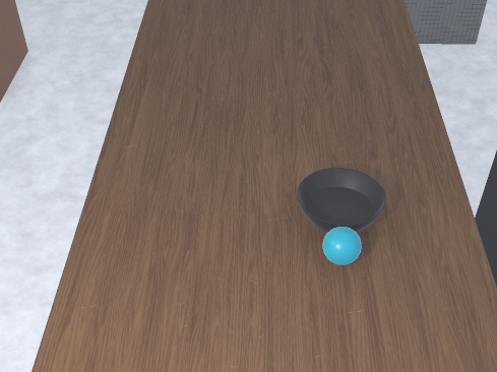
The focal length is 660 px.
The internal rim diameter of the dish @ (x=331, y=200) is 10.9 centimeters.
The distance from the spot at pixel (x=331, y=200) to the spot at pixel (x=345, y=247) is 12.0 centimeters.
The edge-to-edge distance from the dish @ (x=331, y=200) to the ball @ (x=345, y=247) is 0.5 centimeters.
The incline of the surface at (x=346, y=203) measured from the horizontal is 0 deg.
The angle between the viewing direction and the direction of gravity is 50 deg.
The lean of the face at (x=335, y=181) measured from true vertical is 29 deg.
